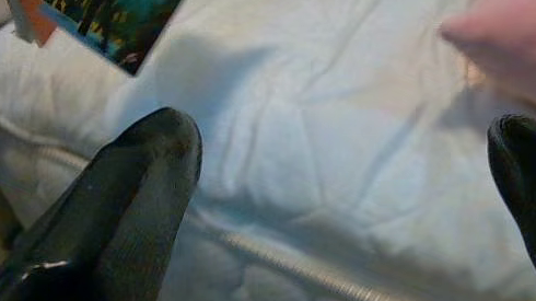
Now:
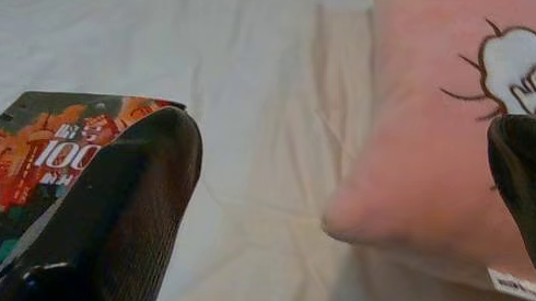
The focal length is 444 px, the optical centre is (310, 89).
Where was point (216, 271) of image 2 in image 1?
[366, 88]
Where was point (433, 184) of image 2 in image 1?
[518, 10]
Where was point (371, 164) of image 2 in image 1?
[479, 2]
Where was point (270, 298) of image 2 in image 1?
[399, 106]
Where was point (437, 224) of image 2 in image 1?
[515, 35]
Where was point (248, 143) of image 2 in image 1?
[404, 33]
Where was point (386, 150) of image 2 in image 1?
out of view
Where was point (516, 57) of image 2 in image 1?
out of view
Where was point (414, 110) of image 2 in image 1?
out of view
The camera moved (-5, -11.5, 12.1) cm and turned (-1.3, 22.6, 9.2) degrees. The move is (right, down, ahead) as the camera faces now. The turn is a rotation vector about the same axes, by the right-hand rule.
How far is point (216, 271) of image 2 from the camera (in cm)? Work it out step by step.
In image 1: (366, 88)
Lens distortion: small
Without the rotation = (366, 88) rotated by (1.3, -22.6, -9.2) degrees = (187, 83)
Parallax in y = 83 - 271 = -188 px
Pixels from centre = 83 - 89 = -6 px
Depth = (focal length * move down - pixels from centre * move ahead) / parallax = (444 * (-11.5) - (-6) * 12.1) / (-188) = (-5106 - (-72.6)) / (-188) = -5033.4 / (-188) = 26.8 cm
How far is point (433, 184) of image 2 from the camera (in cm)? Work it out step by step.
In image 1: (518, 10)
Lens distortion: small
Without the rotation = (518, 10) rotated by (1.3, -22.6, -9.2) degrees = (316, -9)
Parallax in y = -9 - 184 = -193 px
Pixels from centre = -9 - 89 = -98 px
Depth = (focal length * move down - pixels from centre * move ahead) / parallax = (444 * (-11.5) - (-98) * 12.1) / (-193) = (-5106 - (-1185.8)) / (-193) = -3920.2 / (-193) = 20.3 cm
